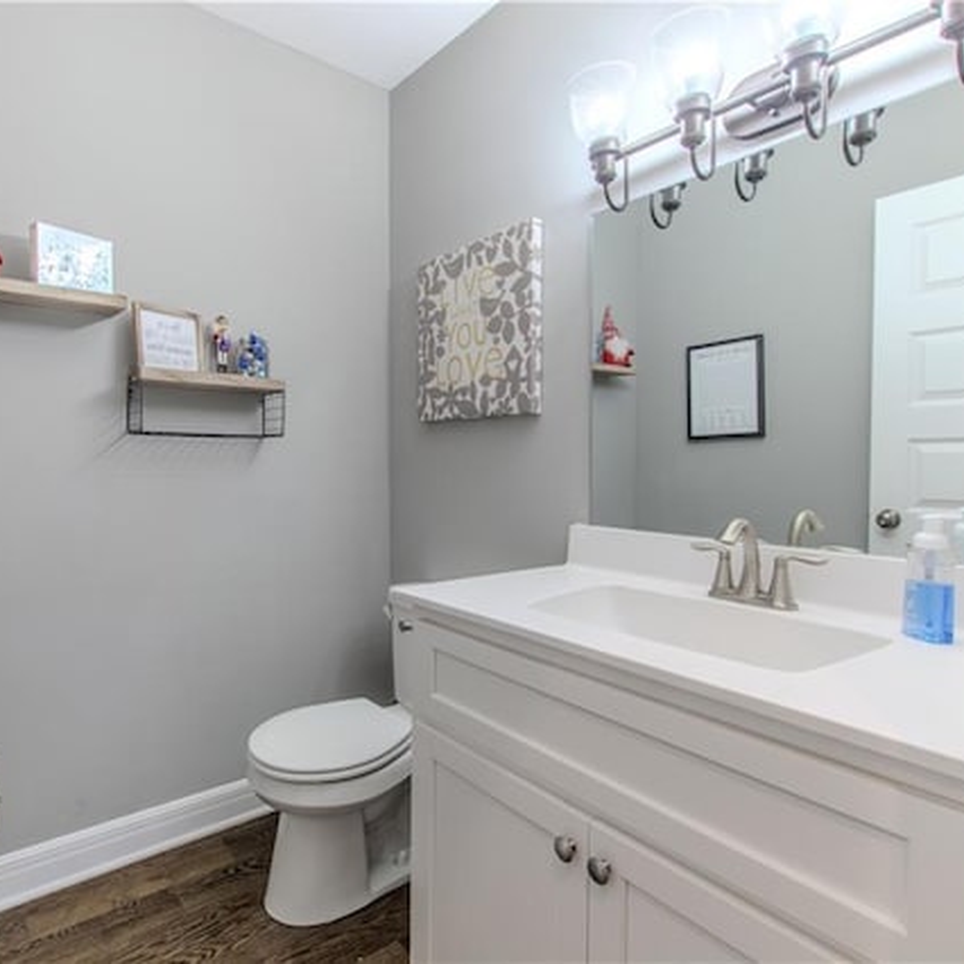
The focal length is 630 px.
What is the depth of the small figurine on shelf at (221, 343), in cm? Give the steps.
Opposite edges: (219, 315), (224, 372)
Actual span ≈ 17.4 cm
Apparent span = √((224 - 219)² + (372 - 315)²) = 57 px
Depth = focal length · actual span / apparent span = 630 · 17.4 / 57 = 192.3 cm
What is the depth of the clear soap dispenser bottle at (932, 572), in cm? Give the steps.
Opposite edges: (929, 515), (929, 644)
Actual span ≈ 19.3 cm
Apparent span = 644 - 515 = 129 px
Depth = focal length · actual span / apparent span = 630 · 19.3 / 129 = 94.3 cm
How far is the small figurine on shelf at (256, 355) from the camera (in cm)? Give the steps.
Opposite edges: (256, 333), (259, 377)
Actual span ≈ 13.5 cm
Apparent span = √((259 - 256)² + (377 - 333)²) = 44 px
Depth = focal length · actual span / apparent span = 630 · 13.5 / 44 = 193.3 cm
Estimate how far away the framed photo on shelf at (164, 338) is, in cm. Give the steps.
Opposite edges: (134, 338), (203, 338)
Actual span ≈ 19.8 cm
Apparent span = 203 - 134 = 69 px
Depth = focal length · actual span / apparent span = 630 · 19.8 / 69 = 180.8 cm
